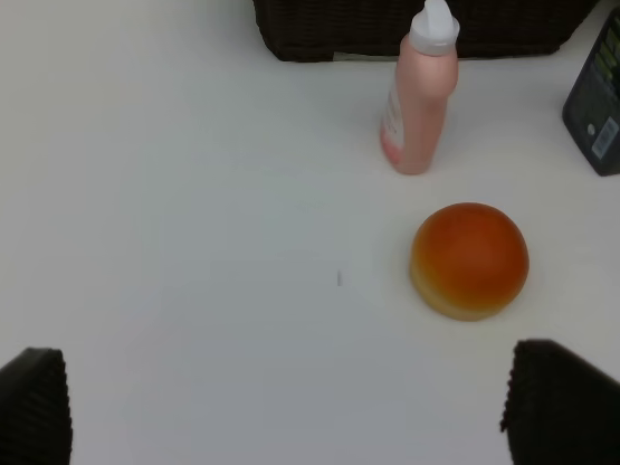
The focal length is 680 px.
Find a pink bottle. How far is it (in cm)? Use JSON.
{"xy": [419, 96], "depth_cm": 42.1}
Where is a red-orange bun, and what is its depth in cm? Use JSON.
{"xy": [469, 259], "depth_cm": 38.6}
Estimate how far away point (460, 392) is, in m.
0.391
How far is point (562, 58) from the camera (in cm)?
55.0
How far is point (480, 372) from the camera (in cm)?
39.8
